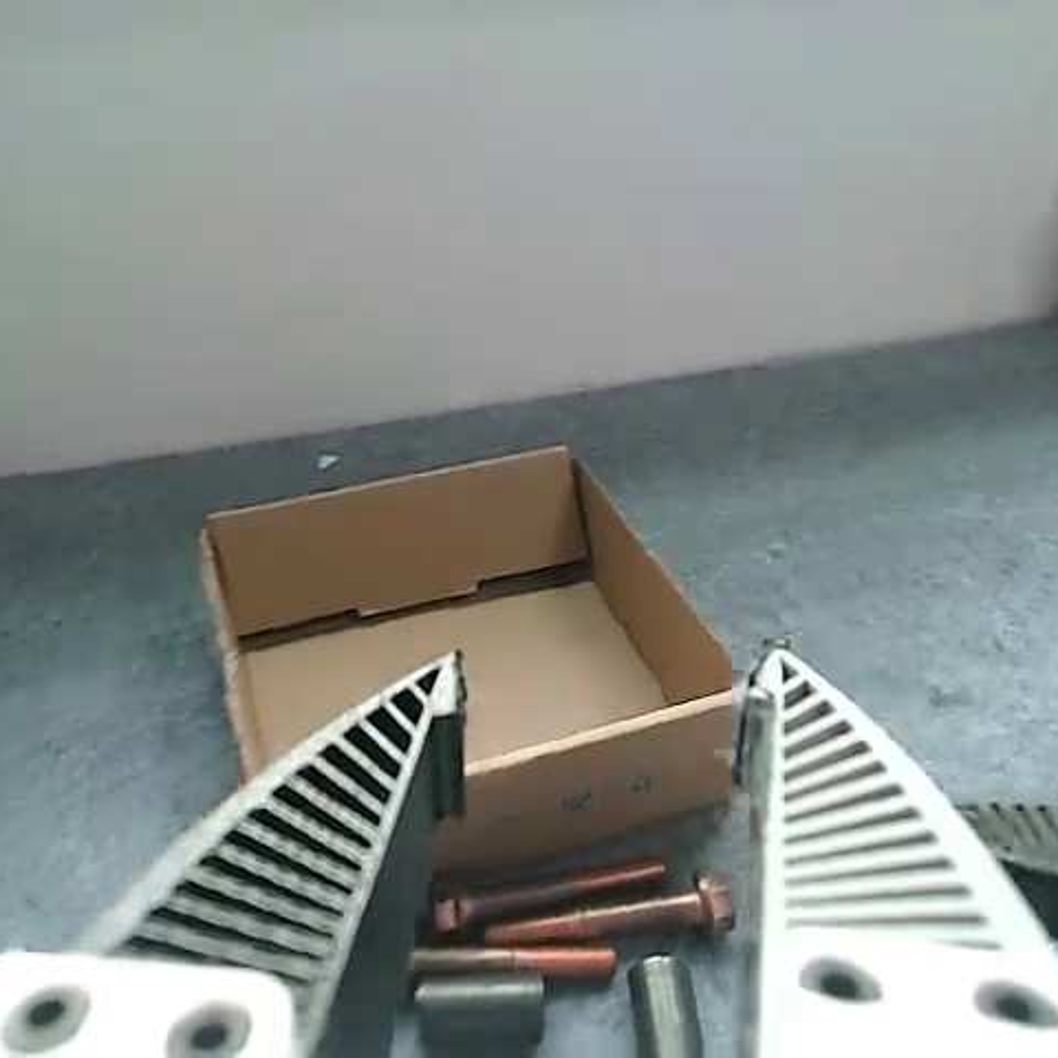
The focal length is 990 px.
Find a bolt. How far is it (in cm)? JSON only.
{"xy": [468, 909], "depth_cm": 29.0}
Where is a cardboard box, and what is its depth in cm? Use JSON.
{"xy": [508, 563], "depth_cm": 41.3}
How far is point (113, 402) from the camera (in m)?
0.490
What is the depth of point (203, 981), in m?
0.075
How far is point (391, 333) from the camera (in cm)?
51.2
